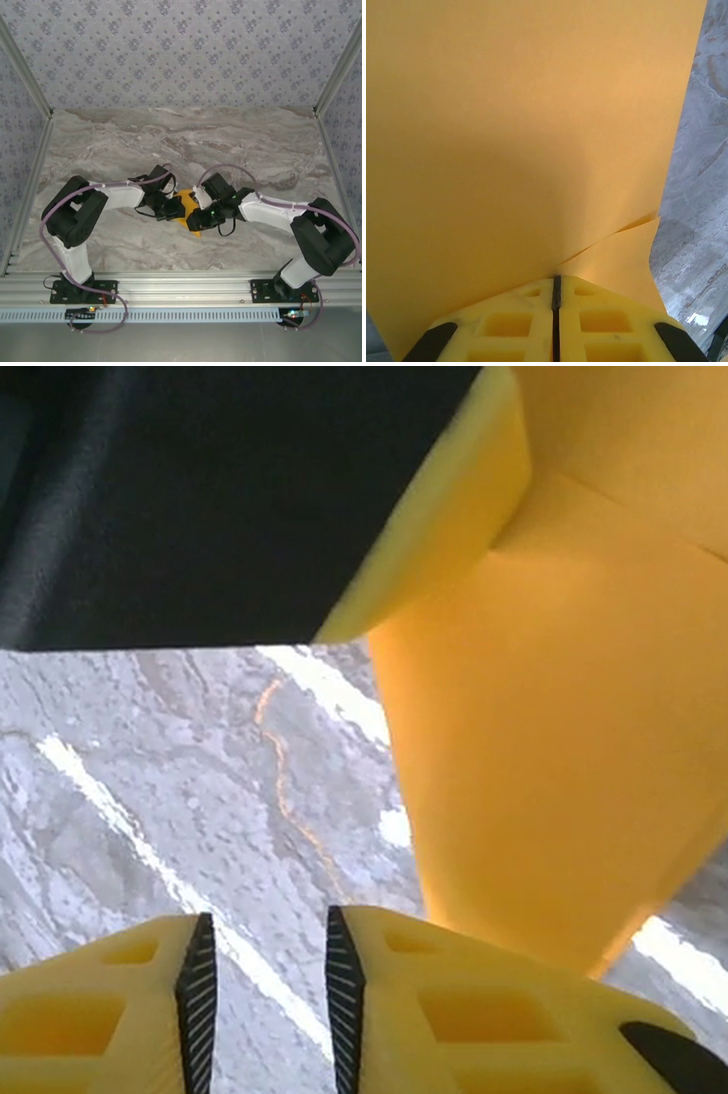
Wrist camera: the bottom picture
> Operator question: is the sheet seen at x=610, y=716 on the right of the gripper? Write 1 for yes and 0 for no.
1
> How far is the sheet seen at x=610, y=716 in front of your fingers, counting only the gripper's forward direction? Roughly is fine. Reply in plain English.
The gripper's remaining advance to be level with the sheet seen at x=610, y=716 is 1 inch.
